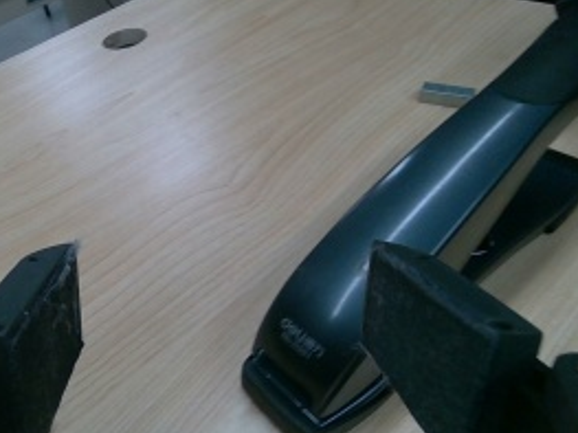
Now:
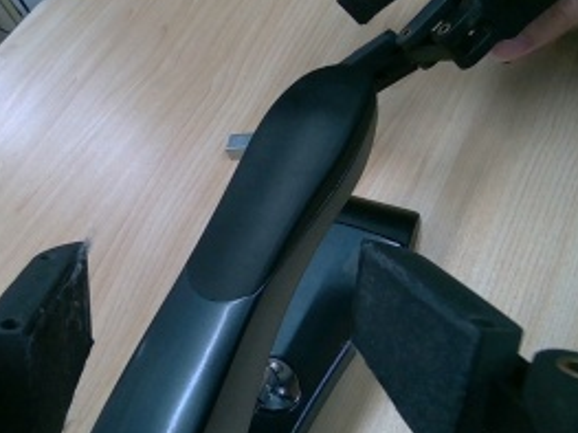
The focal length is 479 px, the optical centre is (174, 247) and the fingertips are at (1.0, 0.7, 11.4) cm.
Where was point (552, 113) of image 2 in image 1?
out of view
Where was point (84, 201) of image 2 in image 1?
[270, 99]
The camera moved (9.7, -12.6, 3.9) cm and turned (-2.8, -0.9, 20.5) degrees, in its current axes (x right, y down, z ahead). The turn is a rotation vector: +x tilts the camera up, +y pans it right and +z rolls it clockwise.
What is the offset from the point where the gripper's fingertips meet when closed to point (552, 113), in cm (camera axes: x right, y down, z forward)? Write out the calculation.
Same point in image 1: out of view, so can't triangulate
Estimated depth ≈ 23.1 cm
Right of the camera ≈ 18.5 cm
Down from the camera ≈ -6.6 cm
Offset = (right, down, depth) - fingertips = (18.5, -6.6, 23.1) - (1.0, 0.7, 11.4) = (17.5, -7.3, 11.7) cm
Between the fingers? no
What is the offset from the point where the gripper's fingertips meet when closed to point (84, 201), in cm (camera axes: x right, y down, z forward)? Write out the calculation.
Same point in image 1: (270, 99)
Lens distortion: small
Corrected for the turn = (270, 99) rotated by (2.8, 0.9, -20.5) degrees = (216, 47)
Parallax in y = 47 - 201 = -154 px
Pixels from centre = 47 - 247 = -200 px
Depth = (focal length × move down - pixels from centre × move ahead) / parallax = (479 × (-12.6) - (-200) × 3.9) / (-154) = (-6035.4 - (-780)) / (-154) = -5255.4 / (-154) = 34.1 cm
Right of the camera = (x - centre x) × depth / focal length = (84 - 174) × 34.1 / 479 = -6.4 cm
Down from the camera = (y - centre y) × depth / focal length = (201 - 247) × 34.1 / 479 = -3.3 cm
Offset = (right, down, depth) - fingertips = (-6.4, -3.3, 34.1) - (1.0, 0.7, 11.4) = (-7.4, -4.0, 22.7) cm
Between the fingers? no
